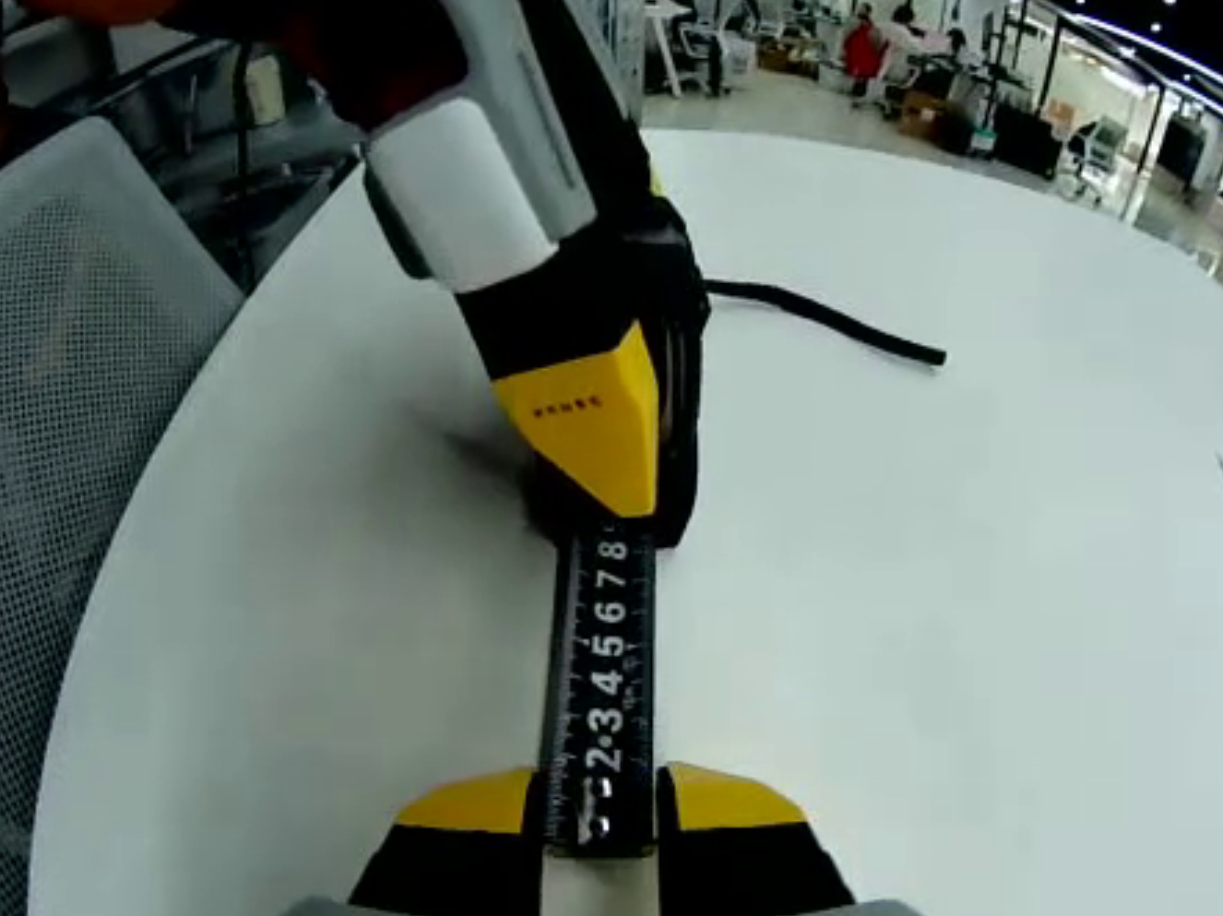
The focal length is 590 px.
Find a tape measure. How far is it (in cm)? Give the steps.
Position in the image: (601, 665)
Edges: (549, 689), (651, 689)
Span in the image = 651 - 549 = 102 px
Physical span ≈ 2.3 cm
Depth = focal length × physical span / span in the image = 590 × 2.3 / 102 = 13.3 cm
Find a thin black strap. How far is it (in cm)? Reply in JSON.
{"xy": [773, 294], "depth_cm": 26.3}
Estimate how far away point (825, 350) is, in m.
0.244
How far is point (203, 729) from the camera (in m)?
0.130
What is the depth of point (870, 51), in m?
3.587
